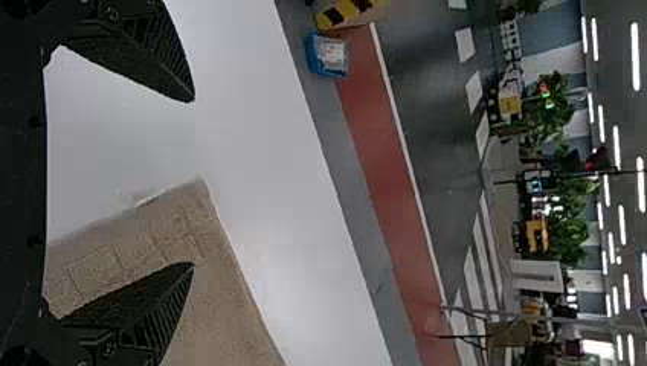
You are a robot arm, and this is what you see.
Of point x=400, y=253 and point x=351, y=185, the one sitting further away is point x=400, y=253.
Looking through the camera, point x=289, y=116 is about 0.4 meters away.
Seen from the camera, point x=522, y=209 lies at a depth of 9.0 meters.
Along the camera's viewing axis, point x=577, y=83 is 9.4 meters out.
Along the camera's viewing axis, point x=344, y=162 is 2.1 meters out.
